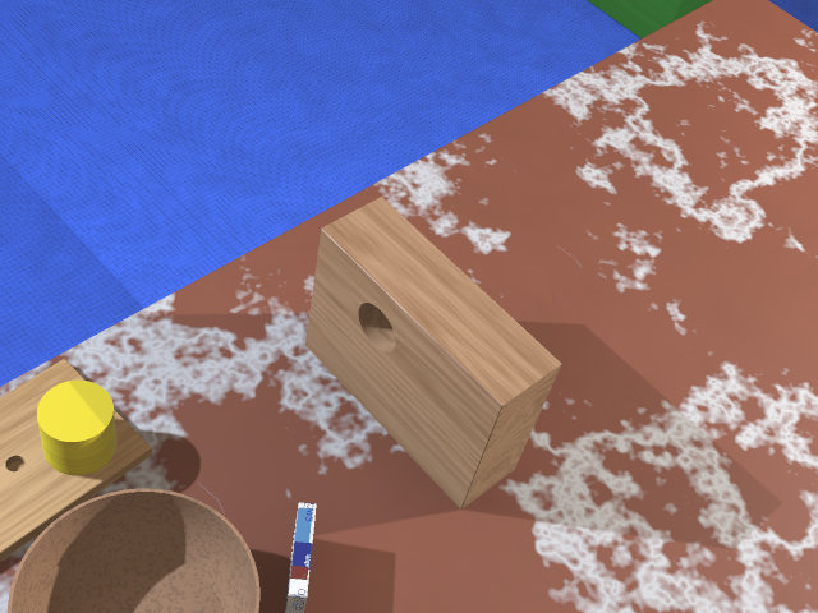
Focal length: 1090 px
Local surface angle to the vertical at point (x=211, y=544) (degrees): 18
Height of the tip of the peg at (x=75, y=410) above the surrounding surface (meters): 0.038
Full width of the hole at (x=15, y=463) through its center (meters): 0.011
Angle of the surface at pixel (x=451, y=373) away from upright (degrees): 0
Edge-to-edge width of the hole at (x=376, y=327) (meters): 0.034
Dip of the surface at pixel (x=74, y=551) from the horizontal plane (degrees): 68
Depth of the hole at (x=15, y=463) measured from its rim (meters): 0.006
